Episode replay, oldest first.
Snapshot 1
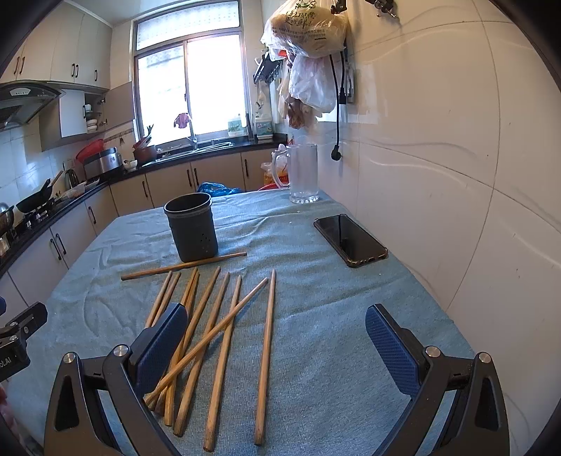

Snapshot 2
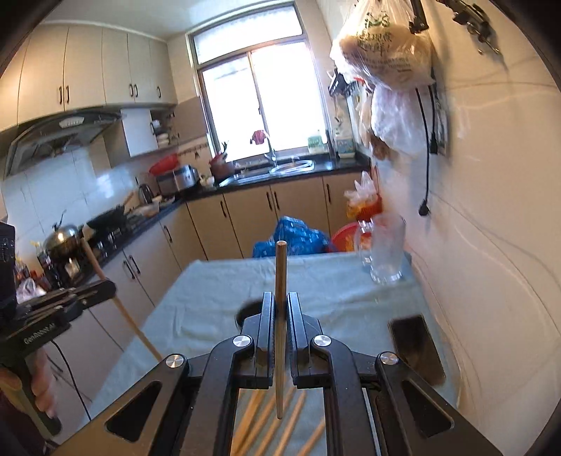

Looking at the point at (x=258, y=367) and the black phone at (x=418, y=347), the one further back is the black phone at (x=418, y=347).
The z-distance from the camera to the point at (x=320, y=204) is 57.7 inches.
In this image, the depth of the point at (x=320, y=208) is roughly 58.0 inches.
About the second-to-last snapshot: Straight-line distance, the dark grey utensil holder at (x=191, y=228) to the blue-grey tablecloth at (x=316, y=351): 9.7 inches.
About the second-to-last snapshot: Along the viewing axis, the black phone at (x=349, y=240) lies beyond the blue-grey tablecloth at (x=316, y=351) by 6.5 inches.
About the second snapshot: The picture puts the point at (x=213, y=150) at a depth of 77.3 inches.
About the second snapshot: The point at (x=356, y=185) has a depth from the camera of 44.4 inches.
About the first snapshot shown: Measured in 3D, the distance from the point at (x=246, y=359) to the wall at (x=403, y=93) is 22.2 inches.
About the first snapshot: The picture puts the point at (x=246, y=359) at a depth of 7.8 inches.
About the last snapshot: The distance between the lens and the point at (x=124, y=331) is 36.2 inches.
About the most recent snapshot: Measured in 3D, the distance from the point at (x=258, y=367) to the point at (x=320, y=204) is 57.7 inches.
